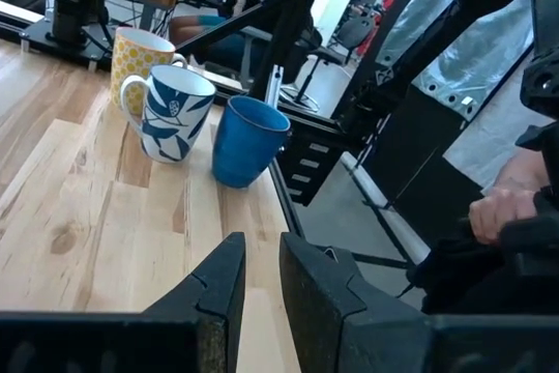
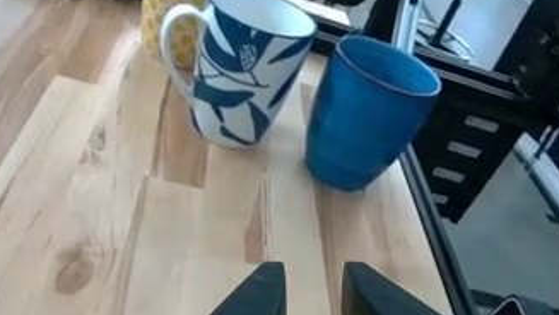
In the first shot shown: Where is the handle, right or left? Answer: Left.
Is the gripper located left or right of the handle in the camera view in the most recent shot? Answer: Right.
